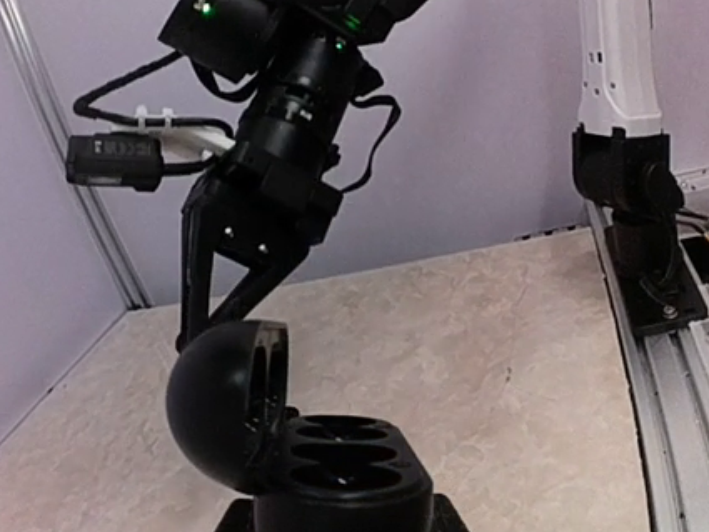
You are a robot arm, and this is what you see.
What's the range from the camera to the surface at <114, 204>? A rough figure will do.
The camera is 91cm from the surface at <114, 204>.
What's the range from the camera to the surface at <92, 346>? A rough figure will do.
The camera is 87cm from the surface at <92, 346>.
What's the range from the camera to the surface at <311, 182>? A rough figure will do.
The camera is 31cm from the surface at <311, 182>.
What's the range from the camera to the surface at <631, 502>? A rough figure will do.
The camera is 32cm from the surface at <631, 502>.
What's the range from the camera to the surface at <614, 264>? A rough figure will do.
The camera is 55cm from the surface at <614, 264>.
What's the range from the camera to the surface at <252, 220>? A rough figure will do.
The camera is 31cm from the surface at <252, 220>.
